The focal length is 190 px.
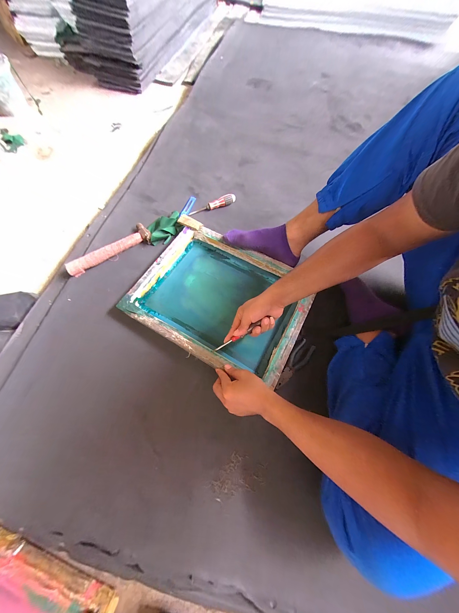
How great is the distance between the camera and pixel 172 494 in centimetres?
38.9

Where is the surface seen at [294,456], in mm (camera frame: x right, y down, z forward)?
(141, 326, 421)

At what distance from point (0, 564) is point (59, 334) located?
0.44m

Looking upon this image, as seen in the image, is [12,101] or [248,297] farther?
[12,101]

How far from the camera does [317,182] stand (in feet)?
2.48

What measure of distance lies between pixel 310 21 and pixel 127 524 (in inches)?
95.05

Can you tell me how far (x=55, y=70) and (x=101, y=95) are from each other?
487 mm

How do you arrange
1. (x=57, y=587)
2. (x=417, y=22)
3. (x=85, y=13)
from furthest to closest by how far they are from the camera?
(x=417, y=22)
(x=85, y=13)
(x=57, y=587)

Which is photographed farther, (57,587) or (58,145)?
(58,145)

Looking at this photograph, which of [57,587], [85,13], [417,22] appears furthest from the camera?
[417,22]

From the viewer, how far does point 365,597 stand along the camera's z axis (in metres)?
0.34

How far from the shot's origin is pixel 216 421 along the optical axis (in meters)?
0.46

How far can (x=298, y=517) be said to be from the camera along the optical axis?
38.2cm

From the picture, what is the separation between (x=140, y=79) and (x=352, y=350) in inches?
64.50

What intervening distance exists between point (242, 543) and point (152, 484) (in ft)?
0.66

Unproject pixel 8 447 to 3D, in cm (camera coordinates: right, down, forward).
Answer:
(-47.3, 30.0, 41.3)

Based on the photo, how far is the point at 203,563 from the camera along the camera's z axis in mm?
346

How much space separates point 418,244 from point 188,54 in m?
1.93

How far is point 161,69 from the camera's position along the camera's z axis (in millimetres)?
1117

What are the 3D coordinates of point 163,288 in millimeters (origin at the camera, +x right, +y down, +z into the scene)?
(-201, -55, 585)

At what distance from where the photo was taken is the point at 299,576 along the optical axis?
0.35 metres

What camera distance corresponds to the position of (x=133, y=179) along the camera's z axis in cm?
74.9

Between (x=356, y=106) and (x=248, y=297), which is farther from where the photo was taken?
(x=356, y=106)
